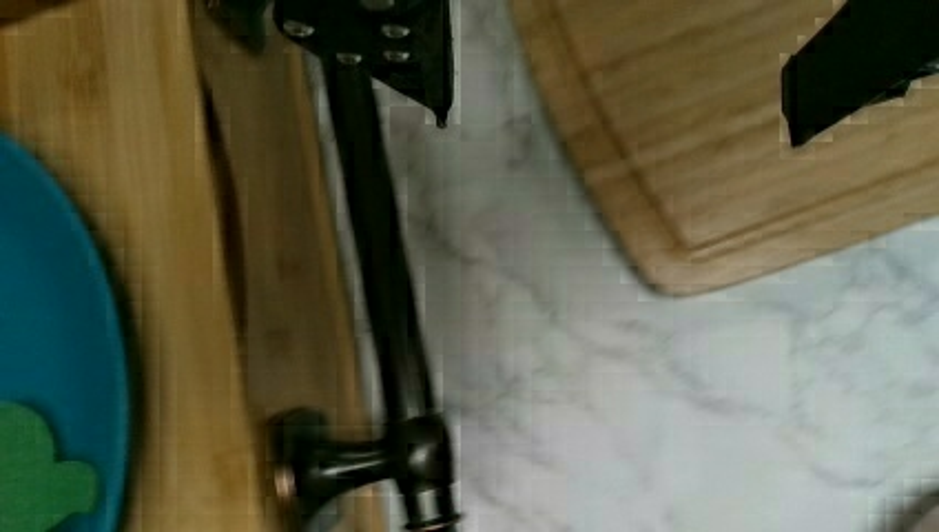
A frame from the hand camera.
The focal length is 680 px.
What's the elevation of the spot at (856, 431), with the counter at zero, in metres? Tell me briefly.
Its height is 0.000 m.

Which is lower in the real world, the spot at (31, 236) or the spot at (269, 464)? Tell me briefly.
The spot at (269, 464) is lower.

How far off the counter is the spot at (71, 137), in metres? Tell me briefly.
It's 0.133 m up.

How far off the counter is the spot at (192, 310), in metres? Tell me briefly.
Its height is 0.133 m.

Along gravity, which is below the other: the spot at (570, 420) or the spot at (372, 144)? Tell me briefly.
It's the spot at (570, 420).

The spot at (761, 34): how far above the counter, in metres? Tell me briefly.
It's 0.017 m up.

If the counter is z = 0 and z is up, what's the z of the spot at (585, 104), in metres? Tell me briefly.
It's 0.016 m up.

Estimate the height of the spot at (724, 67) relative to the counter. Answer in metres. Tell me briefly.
Its height is 0.017 m.

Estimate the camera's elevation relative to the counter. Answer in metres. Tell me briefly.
The camera is at 0.359 m.

